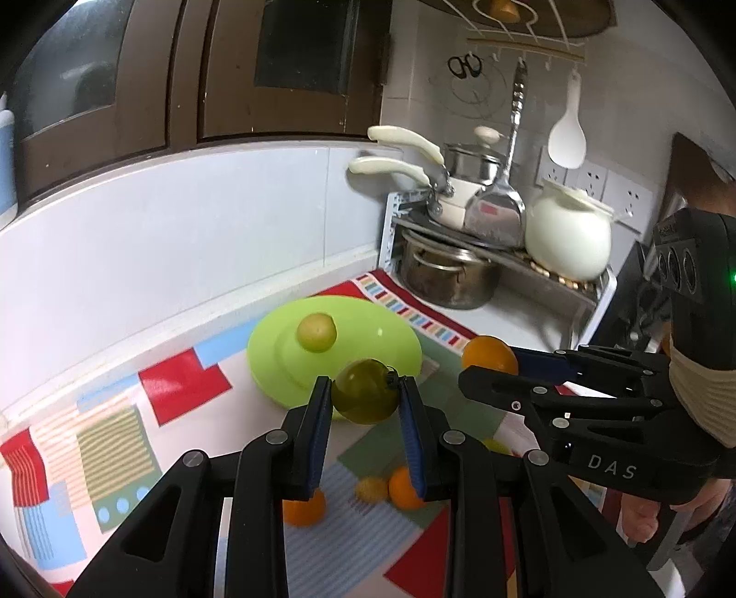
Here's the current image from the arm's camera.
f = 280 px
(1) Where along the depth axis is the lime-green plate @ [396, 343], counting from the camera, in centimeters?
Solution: It's roughly 37.5 cm from the lens.
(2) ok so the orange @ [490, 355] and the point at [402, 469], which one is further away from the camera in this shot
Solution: It's the point at [402, 469].
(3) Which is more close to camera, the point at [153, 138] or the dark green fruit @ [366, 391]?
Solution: The dark green fruit @ [366, 391], by the look of it.
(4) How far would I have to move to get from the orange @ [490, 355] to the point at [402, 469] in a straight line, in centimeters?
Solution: Estimated: 13.1 cm.
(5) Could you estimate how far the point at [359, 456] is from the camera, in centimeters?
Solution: The camera is 25.0 cm from the point at [359, 456].
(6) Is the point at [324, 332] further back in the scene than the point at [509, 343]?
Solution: no
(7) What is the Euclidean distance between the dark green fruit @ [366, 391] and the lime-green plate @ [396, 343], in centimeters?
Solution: It's about 27.4 cm.
